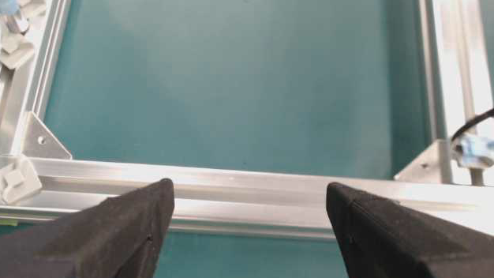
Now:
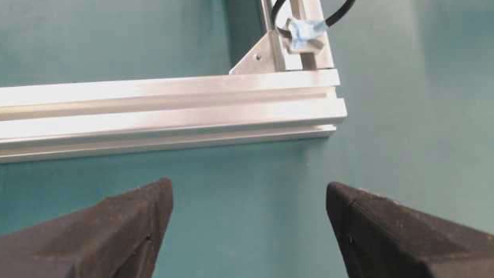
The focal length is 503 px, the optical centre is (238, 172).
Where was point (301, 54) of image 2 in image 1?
[471, 169]
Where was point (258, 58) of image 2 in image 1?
[424, 166]
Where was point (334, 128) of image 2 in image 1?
hidden
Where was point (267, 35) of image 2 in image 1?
[435, 144]
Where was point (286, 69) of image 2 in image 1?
[453, 182]
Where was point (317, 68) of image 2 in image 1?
[485, 185]
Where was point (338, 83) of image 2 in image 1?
out of view
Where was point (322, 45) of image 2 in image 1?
[492, 163]
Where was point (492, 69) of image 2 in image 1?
out of view
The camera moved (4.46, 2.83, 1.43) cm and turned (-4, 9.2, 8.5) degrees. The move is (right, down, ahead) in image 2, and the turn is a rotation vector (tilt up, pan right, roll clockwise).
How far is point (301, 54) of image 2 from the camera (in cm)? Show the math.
Match in image 1: (471, 169)
Lens distortion: small
Corrected for the turn = (471, 169) rotated by (4, -9.2, -8.5) degrees = (375, 108)
Disparity in x = 375 - 301 = 74 px
Pixels from centre = 375 - 238 = 137 px
Depth = (focal length × move right - pixels from centre × move ahead) / disparity = (503 × 4.46 - 137 × 1.43) / 74 = (2243.38 - 195.91) / 74 = 2047.47 / 74 = 27.7 cm
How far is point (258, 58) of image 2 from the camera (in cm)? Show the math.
Match in image 1: (424, 166)
Lens distortion: small
Corrected for the turn = (424, 166) rotated by (4, -9.2, -8.5) degrees = (332, 111)
Disparity in x = 332 - 258 = 74 px
Pixels from centre = 332 - 238 = 94 px
Depth = (focal length × move right - pixels from centre × move ahead) / disparity = (503 × 4.46 - 94 × 1.43) / 74 = (2243.38 - 134.42) / 74 = 2108.96 / 74 = 28.5 cm
